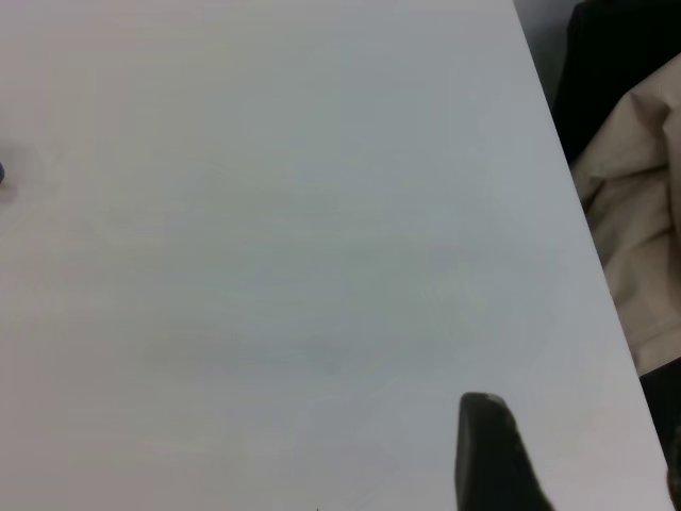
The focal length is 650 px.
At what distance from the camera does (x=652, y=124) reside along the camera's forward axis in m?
0.714

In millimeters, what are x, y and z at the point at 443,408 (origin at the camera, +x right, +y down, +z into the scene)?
(80, 109, 478)

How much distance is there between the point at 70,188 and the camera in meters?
0.565

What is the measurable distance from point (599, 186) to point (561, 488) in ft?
1.496

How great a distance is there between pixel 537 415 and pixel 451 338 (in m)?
0.084

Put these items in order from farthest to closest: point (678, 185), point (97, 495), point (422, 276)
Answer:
point (678, 185) → point (422, 276) → point (97, 495)

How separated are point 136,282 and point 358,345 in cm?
18.5

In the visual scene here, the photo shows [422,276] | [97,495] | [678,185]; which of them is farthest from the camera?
[678,185]

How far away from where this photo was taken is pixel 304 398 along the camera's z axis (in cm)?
47.9

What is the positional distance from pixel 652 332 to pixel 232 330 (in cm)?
47.7

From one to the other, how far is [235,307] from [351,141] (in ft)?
0.650

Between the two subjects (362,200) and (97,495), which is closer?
(97,495)

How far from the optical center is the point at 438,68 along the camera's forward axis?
65.6cm

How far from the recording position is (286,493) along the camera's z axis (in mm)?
443

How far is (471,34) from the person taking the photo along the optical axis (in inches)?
26.87

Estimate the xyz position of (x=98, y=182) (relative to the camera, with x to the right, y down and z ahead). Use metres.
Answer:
(-0.205, -0.068, 0.565)

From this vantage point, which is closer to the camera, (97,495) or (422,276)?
(97,495)

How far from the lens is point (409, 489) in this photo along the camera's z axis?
17.62 inches

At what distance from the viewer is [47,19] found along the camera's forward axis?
65.5 centimetres

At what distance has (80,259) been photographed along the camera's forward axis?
0.532 meters

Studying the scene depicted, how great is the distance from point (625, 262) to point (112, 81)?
0.585 metres

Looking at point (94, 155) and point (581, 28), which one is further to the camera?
point (581, 28)

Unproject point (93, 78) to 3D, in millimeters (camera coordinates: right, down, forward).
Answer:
(-231, -175, 624)
